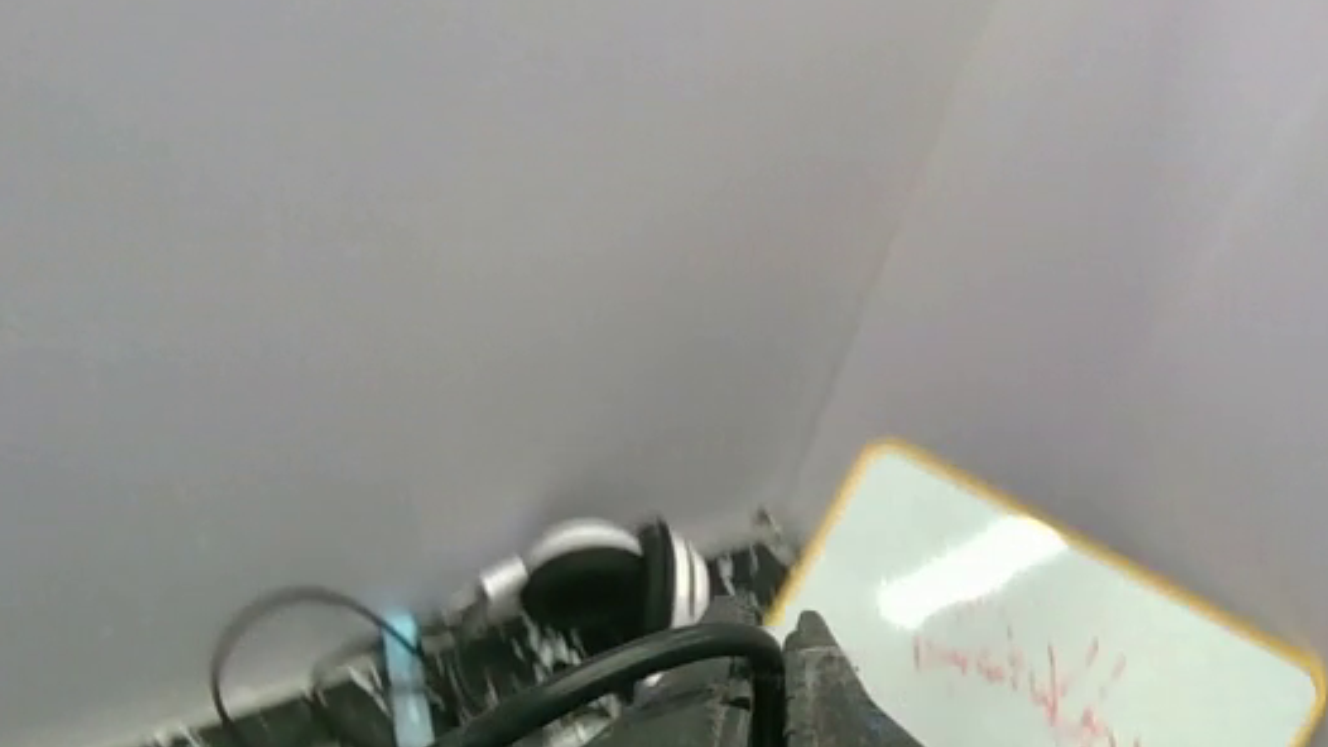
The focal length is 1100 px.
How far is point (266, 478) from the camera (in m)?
0.66
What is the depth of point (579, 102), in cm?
63.3
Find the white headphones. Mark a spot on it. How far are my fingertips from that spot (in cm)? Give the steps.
Where the fingertips would meet: pixel (768, 625), depth ≈ 14.9 cm
White headphones: pixel (607, 584), depth ≈ 82.6 cm
Ahead = object depth - fingertip depth = 82.6 - 14.9 = 67.7 cm
Right of the fingertips ≈ -13.2 cm
Down from the fingertips ≈ 5.0 cm
Distance = √(ahead² + right² + down²) = √(67.7² + (-13.2)² + 5.0²) = 69.2 cm
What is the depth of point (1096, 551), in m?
0.75
